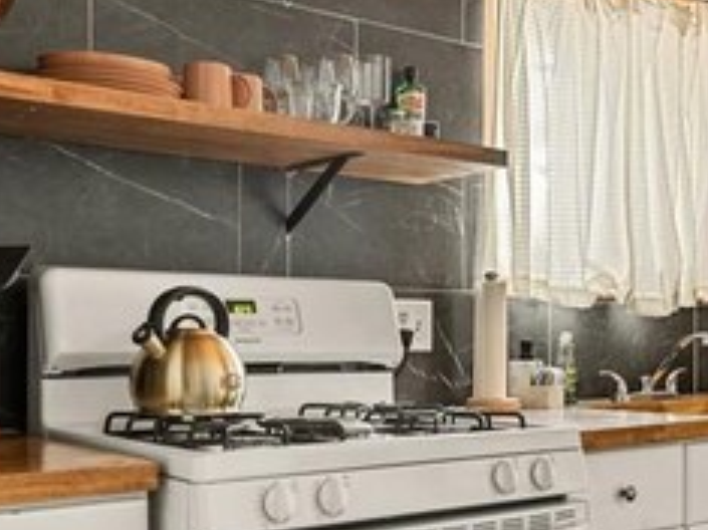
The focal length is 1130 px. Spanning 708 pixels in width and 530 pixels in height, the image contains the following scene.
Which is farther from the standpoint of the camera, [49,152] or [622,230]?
[622,230]

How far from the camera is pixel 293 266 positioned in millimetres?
2579

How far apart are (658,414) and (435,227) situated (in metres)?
0.72

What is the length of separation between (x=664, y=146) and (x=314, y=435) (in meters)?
1.89

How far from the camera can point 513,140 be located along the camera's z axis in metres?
2.99

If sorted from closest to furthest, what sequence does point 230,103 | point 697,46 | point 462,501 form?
point 462,501 → point 230,103 → point 697,46

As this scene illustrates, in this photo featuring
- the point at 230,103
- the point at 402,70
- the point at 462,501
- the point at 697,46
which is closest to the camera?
the point at 462,501

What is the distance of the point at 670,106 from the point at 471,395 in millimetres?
1193

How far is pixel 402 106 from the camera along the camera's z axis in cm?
258

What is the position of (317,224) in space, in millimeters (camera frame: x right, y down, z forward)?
(-77, -91, 2625)

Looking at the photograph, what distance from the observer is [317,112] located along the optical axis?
2427 mm

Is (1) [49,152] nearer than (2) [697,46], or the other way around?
(1) [49,152]

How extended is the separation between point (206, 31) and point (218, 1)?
8 centimetres

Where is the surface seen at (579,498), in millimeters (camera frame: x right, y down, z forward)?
(423, 436, 2068)

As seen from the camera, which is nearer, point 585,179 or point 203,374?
point 203,374

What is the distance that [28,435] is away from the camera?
7.10ft

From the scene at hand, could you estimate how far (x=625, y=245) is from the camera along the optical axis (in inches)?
126

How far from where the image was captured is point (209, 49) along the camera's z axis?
2515 mm

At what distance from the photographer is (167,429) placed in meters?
1.90

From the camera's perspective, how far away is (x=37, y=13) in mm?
2327

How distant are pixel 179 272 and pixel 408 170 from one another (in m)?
0.58

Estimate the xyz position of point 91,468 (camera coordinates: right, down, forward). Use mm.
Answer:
(-361, 285, 1622)

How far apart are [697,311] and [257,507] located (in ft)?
7.10
